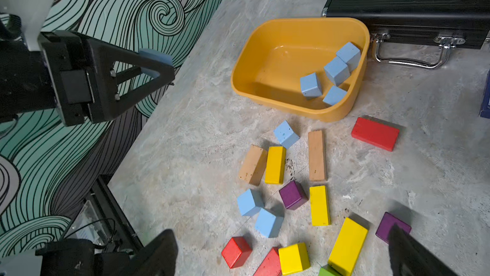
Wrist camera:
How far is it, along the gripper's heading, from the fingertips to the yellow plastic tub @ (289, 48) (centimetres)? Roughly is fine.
Looks like 42 centimetres.
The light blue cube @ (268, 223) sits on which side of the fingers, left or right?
For the light blue cube @ (268, 223), it's left.
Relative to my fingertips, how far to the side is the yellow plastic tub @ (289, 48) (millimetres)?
Probably 24 millimetres right.
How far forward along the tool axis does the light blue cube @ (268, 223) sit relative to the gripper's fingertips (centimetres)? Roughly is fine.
16 centimetres.
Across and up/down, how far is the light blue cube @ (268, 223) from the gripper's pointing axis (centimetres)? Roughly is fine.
It's 1 centimetre left and 18 centimetres down.
